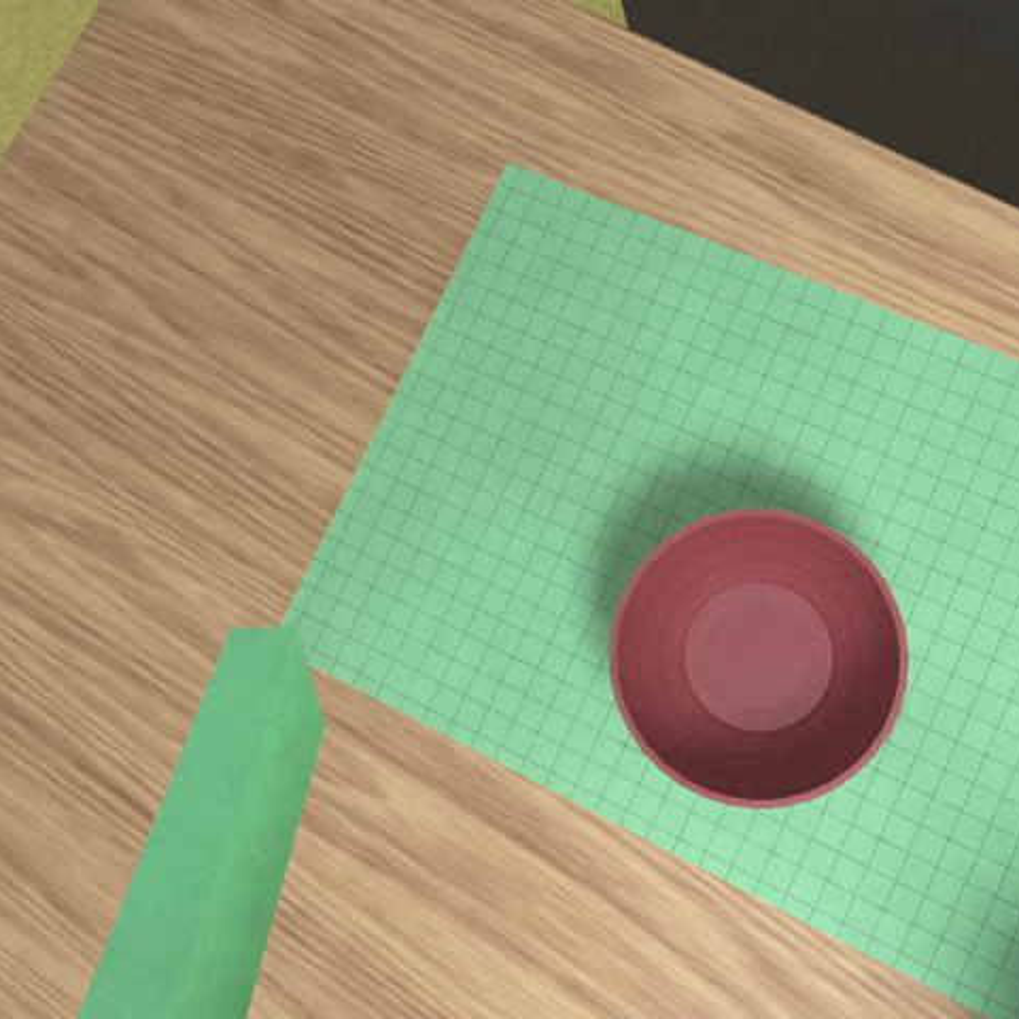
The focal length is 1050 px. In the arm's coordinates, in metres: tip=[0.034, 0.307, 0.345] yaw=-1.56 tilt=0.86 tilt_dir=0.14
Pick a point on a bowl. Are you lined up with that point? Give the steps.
Bowl: pixel (758, 659)
Spot straight below the gripper: (752, 670)
Error right in the picture ≈ 0.002 m
Error up in the picture ≈ 0.005 m
Picture right, in the arm's axes = (cos(yaw), sin(yaw)) = (cos(-1.56), sin(-1.56)) = (0.011, -1.000)
Picture up, in the arm's axes = (-sin(yaw), cos(yaw)) = (1.000, 0.011)
Move = error right × picture right + error up × picture up = 0.002 × (0.011, -1.000) + 0.005 × (1.000, 0.011) = (0.005, -0.002) m
Goal = tip + move = (0.034, 0.307) + (0.005, -0.002) = (0.039, 0.305) m
Distance to move = √(0.005² + (-0.002)²) = 0.005 m
Lined up (within 0.02 m)? 0.005 < 0.02, so yes
